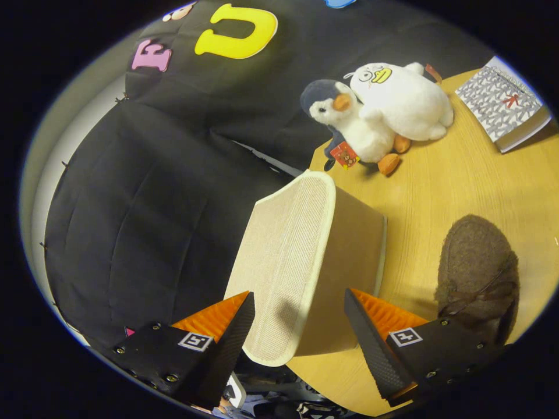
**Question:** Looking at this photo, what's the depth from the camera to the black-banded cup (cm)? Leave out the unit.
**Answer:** Not in the image

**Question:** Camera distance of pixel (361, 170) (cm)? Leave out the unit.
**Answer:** 40.5

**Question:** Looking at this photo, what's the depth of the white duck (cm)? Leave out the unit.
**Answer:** 18.4

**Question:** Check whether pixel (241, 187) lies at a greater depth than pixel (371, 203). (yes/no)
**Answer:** Yes

